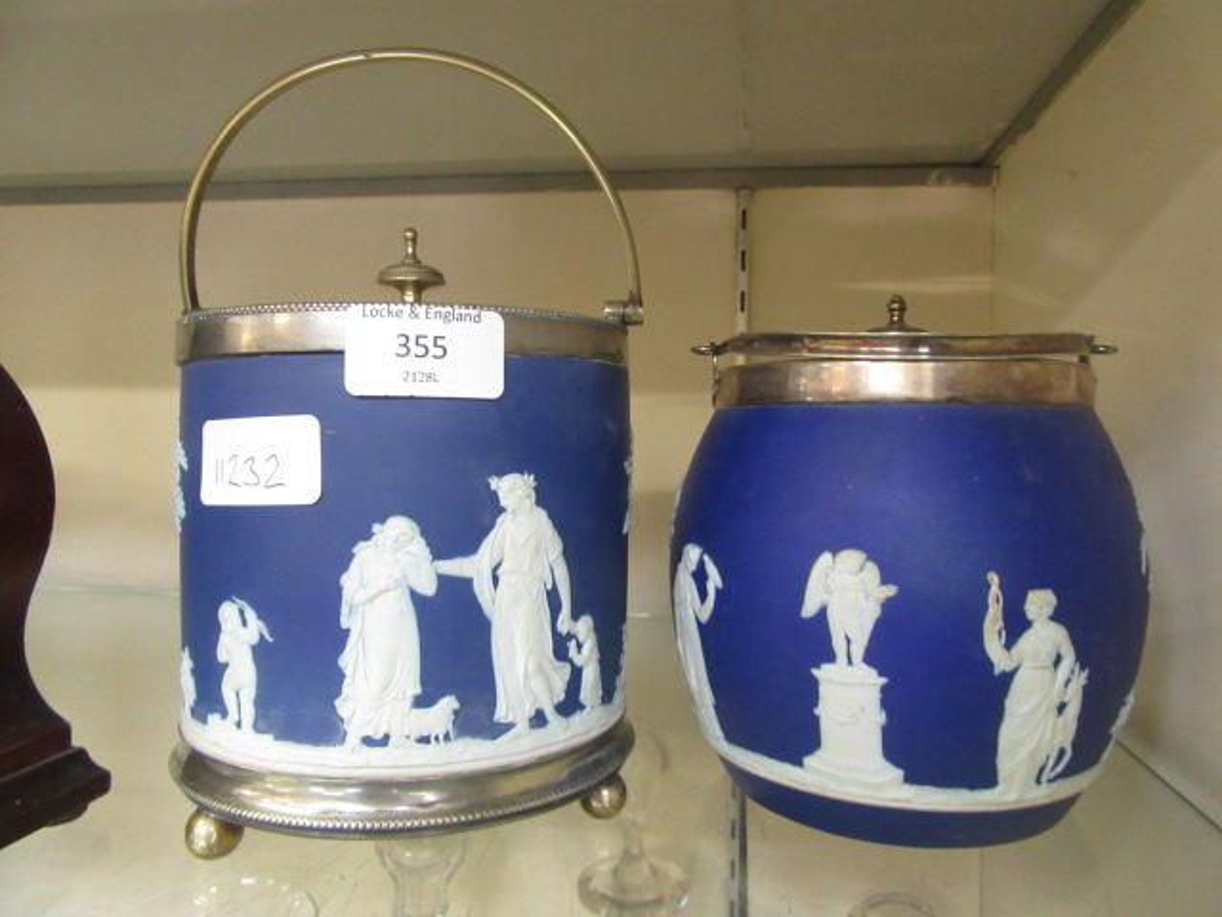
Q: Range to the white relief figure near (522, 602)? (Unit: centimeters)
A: 45.1
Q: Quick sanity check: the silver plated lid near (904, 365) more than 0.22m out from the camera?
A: yes
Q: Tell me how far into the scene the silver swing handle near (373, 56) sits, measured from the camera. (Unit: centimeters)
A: 48.6
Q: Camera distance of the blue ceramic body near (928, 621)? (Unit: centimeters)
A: 43.3
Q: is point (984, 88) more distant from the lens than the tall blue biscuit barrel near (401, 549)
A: yes
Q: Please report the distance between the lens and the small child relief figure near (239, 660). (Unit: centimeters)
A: 45.2
